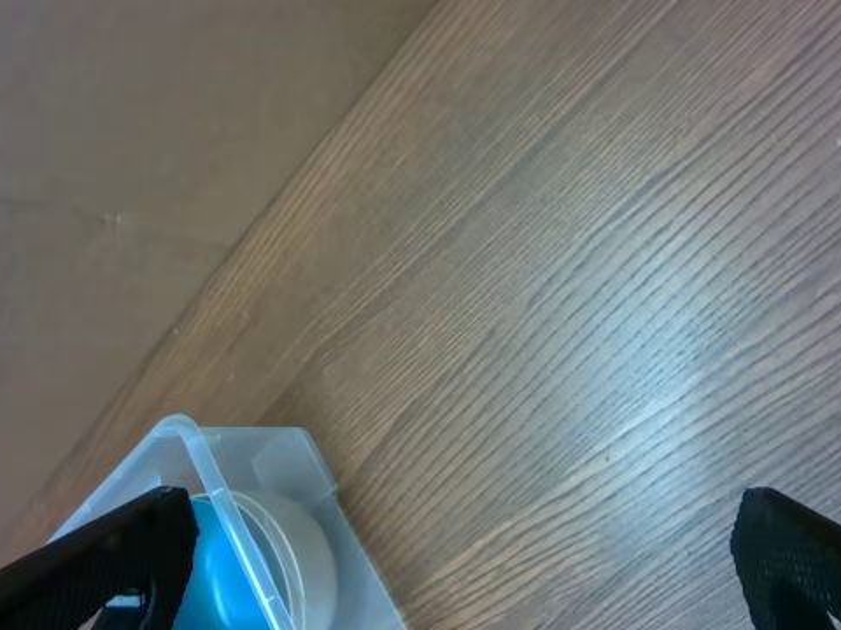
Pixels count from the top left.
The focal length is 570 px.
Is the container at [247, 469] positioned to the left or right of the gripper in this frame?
left
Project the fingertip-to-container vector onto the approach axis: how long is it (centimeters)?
30.7
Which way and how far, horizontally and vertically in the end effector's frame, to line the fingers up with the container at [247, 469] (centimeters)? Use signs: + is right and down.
(-17.8, 24.8)
